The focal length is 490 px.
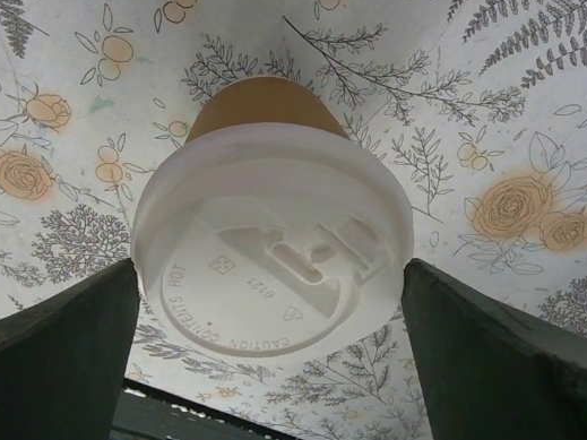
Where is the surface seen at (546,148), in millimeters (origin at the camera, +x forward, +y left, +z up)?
(248, -126, 36)

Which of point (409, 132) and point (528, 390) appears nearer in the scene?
point (528, 390)

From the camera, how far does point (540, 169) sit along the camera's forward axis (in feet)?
0.84

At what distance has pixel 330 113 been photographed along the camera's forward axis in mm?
206

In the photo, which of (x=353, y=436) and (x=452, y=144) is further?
(x=353, y=436)

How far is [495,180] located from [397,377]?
16.0 centimetres

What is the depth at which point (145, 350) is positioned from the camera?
0.31 meters

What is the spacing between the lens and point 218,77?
0.696 feet

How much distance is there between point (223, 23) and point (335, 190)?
0.11 meters

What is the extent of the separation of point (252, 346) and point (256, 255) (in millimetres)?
36

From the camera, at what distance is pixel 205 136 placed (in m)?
0.13

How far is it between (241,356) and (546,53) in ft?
0.61

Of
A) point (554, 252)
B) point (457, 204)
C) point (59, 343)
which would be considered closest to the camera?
point (59, 343)

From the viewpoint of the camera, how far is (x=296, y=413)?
36.1 centimetres

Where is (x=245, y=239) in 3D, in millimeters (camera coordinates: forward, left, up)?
(130, 13, -5)

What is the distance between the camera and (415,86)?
0.731 feet

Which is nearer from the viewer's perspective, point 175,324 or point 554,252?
point 175,324

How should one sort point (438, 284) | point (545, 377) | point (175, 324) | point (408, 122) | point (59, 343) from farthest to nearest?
point (408, 122)
point (175, 324)
point (438, 284)
point (59, 343)
point (545, 377)

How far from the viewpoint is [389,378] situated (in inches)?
13.62

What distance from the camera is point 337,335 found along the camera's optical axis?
15.3 cm

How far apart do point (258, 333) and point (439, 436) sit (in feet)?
0.19

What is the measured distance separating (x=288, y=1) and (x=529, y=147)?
140 millimetres

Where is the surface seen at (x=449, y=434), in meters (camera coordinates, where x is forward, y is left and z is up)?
(0.113, -0.035, -0.049)
